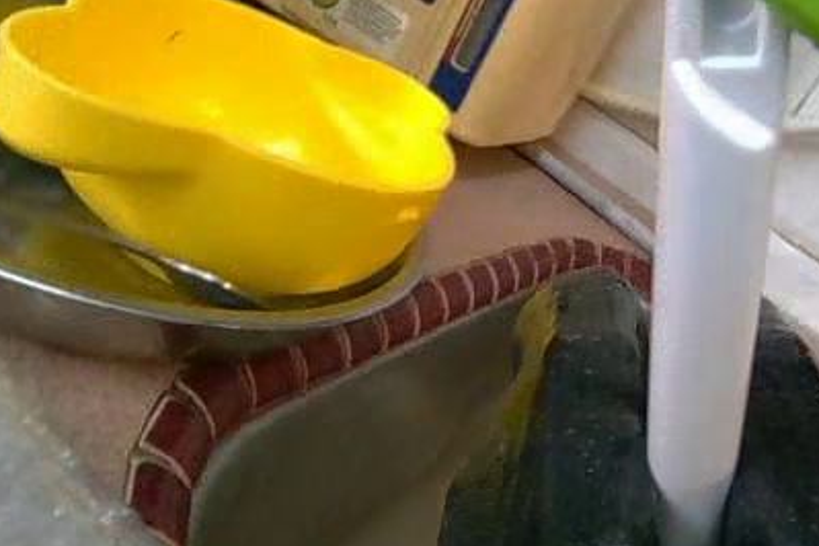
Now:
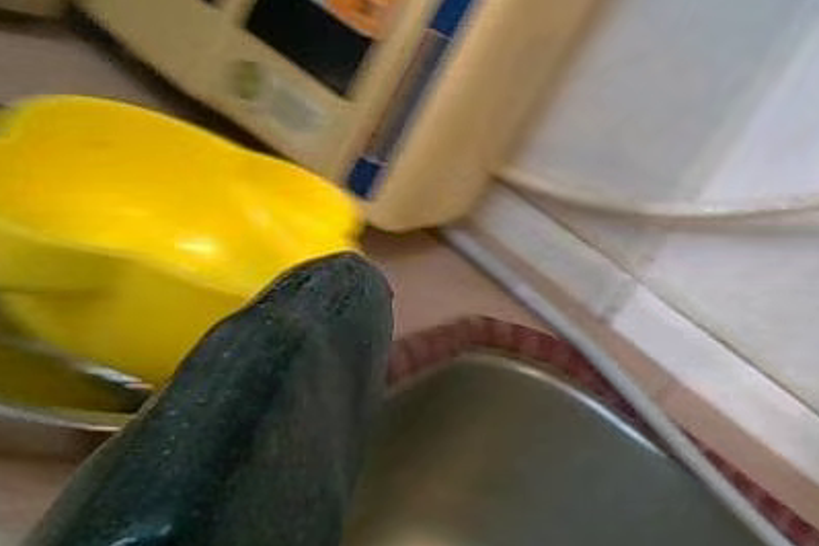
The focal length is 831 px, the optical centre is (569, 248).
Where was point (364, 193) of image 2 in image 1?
[450, 101]
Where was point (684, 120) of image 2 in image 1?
hidden
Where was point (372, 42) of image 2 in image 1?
out of view
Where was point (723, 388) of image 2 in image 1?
out of view
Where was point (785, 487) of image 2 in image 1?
out of view
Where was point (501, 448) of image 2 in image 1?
hidden
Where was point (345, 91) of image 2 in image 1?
out of view
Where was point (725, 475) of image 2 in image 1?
out of view
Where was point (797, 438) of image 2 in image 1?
out of view
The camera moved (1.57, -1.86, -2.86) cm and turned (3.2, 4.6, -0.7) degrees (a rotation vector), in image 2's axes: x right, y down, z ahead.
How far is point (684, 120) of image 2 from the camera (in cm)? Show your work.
Same point in image 1: hidden, so can't triangulate
Depth by eye ~ 51.7 cm
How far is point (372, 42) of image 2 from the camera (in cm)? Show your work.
Same point in image 1: out of view, so can't triangulate
Depth by eye ~ 38.6 cm
